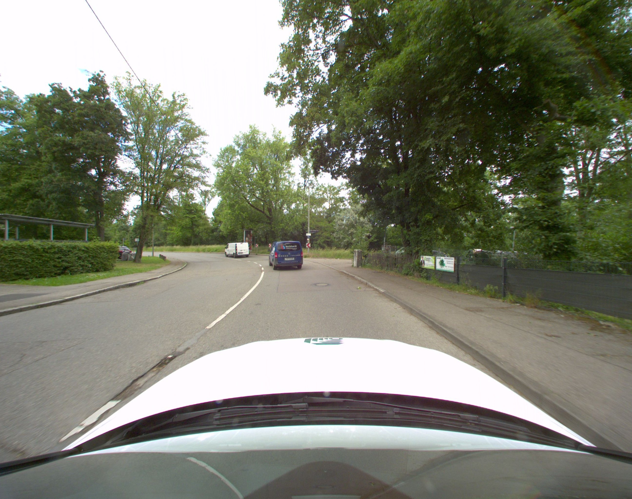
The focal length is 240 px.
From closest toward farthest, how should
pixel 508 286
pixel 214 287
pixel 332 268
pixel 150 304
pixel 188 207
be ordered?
pixel 508 286 → pixel 150 304 → pixel 214 287 → pixel 332 268 → pixel 188 207

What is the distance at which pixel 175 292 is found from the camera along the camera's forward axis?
8.30m

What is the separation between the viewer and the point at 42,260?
10870 mm

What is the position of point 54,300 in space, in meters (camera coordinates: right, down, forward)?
(-7.97, 1.55, 7.07)

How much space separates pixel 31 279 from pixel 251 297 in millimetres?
11681

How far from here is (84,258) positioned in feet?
41.6

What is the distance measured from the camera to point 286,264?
14.5 meters

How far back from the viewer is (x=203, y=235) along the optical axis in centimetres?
5607

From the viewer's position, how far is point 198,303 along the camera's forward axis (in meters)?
6.47

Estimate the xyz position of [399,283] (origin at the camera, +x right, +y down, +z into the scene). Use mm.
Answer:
(2780, 1228, 8321)

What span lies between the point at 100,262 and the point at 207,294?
421 inches

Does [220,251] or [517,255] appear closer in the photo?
[517,255]

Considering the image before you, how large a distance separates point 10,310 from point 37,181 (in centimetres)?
2147

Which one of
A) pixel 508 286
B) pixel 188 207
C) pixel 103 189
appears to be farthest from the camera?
pixel 188 207

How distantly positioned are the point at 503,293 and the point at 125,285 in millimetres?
13673

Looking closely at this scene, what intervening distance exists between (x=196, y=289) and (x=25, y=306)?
4107 mm

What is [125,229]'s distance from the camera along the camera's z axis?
74.7 metres

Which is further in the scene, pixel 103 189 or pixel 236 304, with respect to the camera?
pixel 103 189

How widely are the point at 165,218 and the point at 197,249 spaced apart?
26611 millimetres

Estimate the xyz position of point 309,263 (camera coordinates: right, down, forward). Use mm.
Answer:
(-878, 1220, 18862)

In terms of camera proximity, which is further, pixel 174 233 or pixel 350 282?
pixel 174 233

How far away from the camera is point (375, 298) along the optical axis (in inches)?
254

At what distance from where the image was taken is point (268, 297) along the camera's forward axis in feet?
22.8
